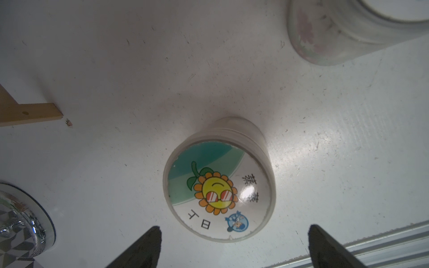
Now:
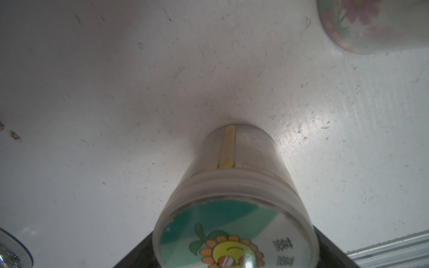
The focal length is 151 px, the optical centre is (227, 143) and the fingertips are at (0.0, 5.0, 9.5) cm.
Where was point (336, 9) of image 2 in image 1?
[296, 35]
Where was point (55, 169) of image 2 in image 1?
[92, 151]
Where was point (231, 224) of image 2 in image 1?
[215, 162]
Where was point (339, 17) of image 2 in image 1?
[298, 39]
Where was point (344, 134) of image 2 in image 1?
[318, 128]
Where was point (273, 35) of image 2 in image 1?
[259, 53]
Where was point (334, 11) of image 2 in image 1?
[295, 36]
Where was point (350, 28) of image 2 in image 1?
[305, 46]
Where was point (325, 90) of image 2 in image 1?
[299, 92]
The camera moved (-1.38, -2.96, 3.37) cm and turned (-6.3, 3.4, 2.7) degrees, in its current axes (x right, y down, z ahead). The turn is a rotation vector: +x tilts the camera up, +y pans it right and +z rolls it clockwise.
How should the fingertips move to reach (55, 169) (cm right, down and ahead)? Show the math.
In image 1: (92, 151)
Lens distortion: small
Without the rotation = (92, 151) rotated by (6.3, -3.4, -2.7) degrees = (75, 141)
Disparity in y = 141 - 169 = -28 px
Pixels from centre = 141 - 143 = -2 px
Depth = (focal length * move down - pixels from centre * move ahead) / disparity = (151 * (-2.96) - (-2) * 3.37) / (-28) = (-446.96 - (-6.74)) / (-28) = -440.22 / (-28) = 15.7 cm
Right of the camera ~ -18.0 cm
Down from the camera ~ 2.4 cm
From the fingertips = (right, down, depth) - fingertips = (-18.0, 2.4, 15.7) - (0.0, 5.0, 9.5) = (-18.0, -2.6, 6.2) cm
Would closing now pinch that exact spot? no
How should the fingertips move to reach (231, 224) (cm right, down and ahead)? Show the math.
In image 1: (215, 162)
Lens distortion: small
Without the rotation = (215, 162) rotated by (6.3, -3.4, -2.7) degrees = (207, 146)
Disparity in y = 146 - 224 = -78 px
Pixels from centre = 146 - 143 = 3 px
Depth = (focal length * move down - pixels from centre * move ahead) / disparity = (151 * (-2.96) - 3 * 3.37) / (-78) = (-446.96 - 10.11) / (-78) = -457.07 / (-78) = 5.9 cm
Right of the camera ~ 0.1 cm
Down from the camera ~ 2.9 cm
From the fingertips = (right, down, depth) - fingertips = (0.1, 2.9, 5.9) - (0.0, 5.0, 9.5) = (0.1, -2.1, -3.6) cm
Would closing now pinch that exact spot? no
